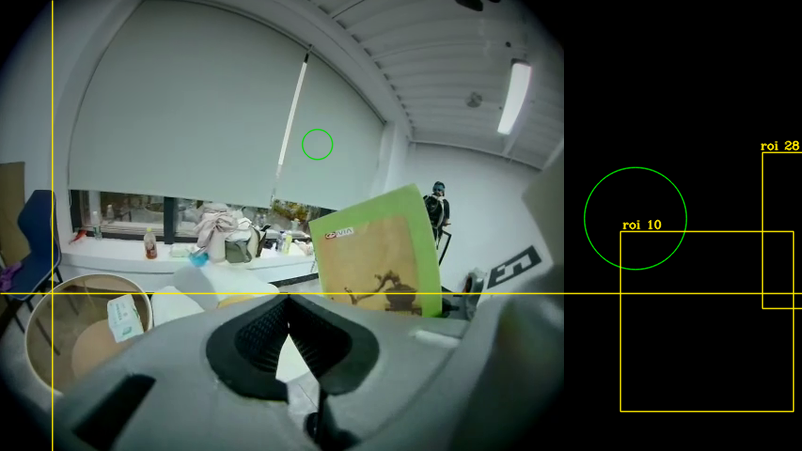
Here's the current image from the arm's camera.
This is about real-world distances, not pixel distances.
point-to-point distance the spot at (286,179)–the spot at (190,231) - 100.4 centimetres
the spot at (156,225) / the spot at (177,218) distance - 22.5 centimetres
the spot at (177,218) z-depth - 108.8 centimetres
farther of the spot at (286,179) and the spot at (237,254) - the spot at (286,179)
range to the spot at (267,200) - 126.2 centimetres
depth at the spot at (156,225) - 103.6 centimetres
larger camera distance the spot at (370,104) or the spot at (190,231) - the spot at (370,104)
